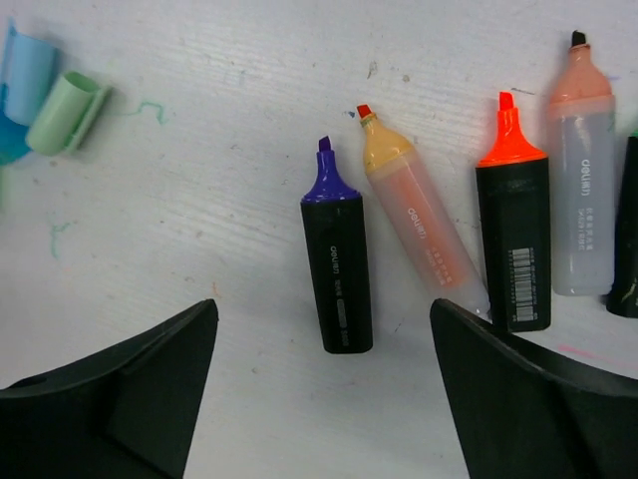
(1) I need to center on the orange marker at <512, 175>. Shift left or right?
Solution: For the orange marker at <512, 175>, it's right.
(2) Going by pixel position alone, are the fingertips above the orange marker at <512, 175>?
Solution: Nope.
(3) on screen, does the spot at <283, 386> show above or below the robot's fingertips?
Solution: The spot at <283, 386> appears below the robot's fingertips in the photo.
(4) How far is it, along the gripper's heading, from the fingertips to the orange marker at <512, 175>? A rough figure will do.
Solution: Roughly 0.03 m ahead of the tips.
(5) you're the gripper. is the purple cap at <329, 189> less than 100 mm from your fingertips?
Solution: Yep
